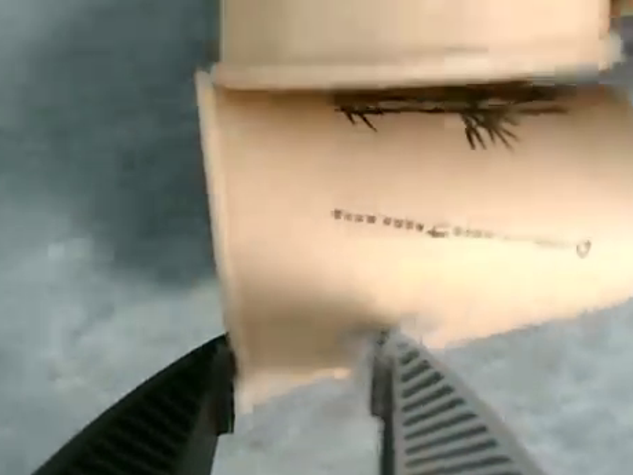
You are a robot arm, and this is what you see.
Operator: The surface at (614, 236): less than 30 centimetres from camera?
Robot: yep
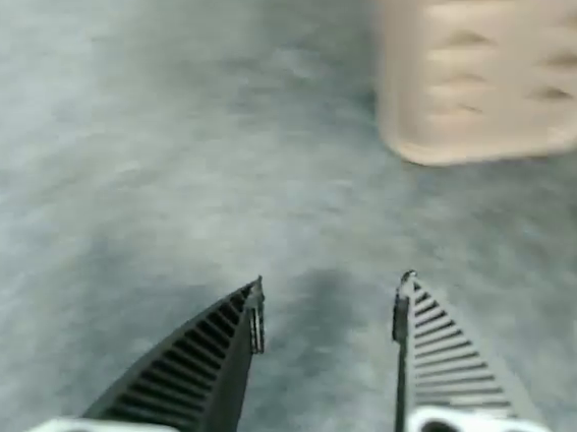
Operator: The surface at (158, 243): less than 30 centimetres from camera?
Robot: yep
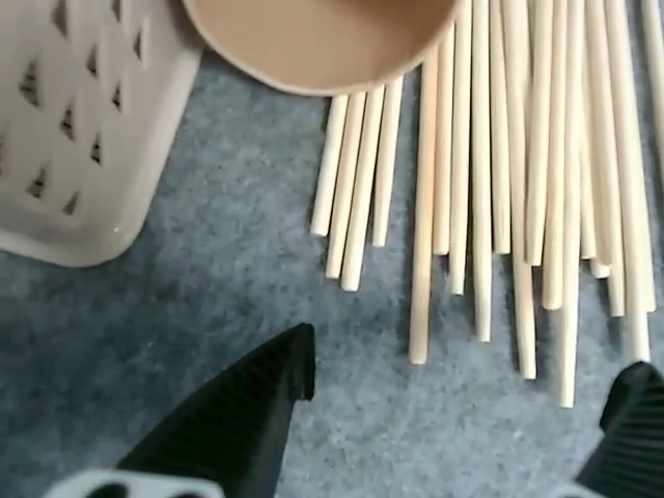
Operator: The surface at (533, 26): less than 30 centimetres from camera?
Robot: yep
